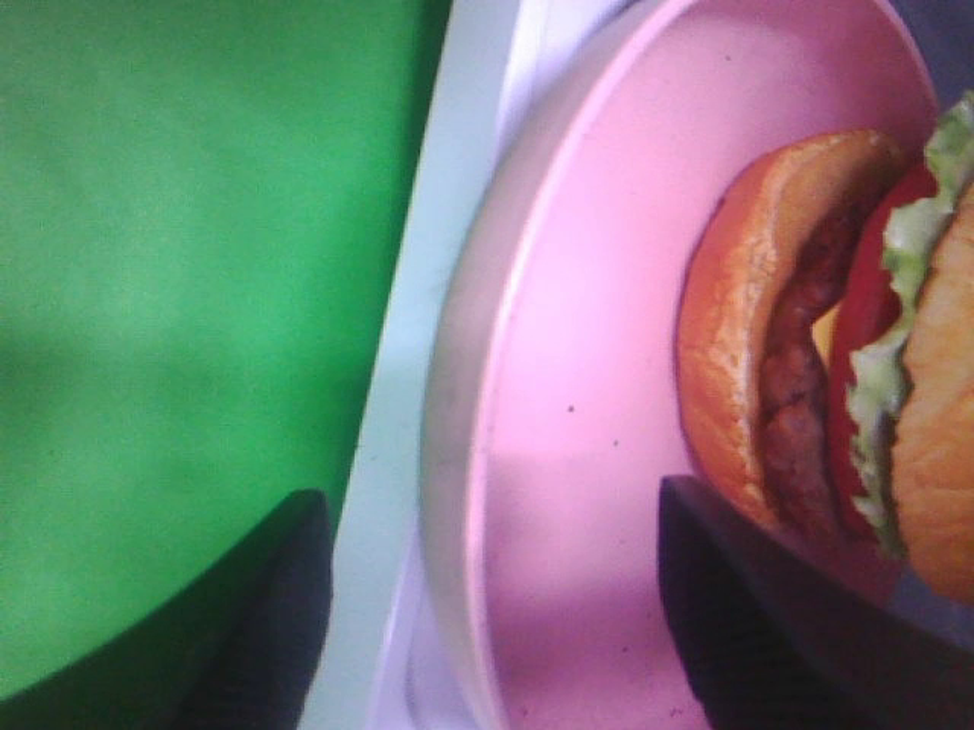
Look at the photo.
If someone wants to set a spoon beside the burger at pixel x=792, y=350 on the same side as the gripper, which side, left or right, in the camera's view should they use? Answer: Left.
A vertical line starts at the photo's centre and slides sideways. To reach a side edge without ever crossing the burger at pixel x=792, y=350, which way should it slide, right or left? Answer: Left.
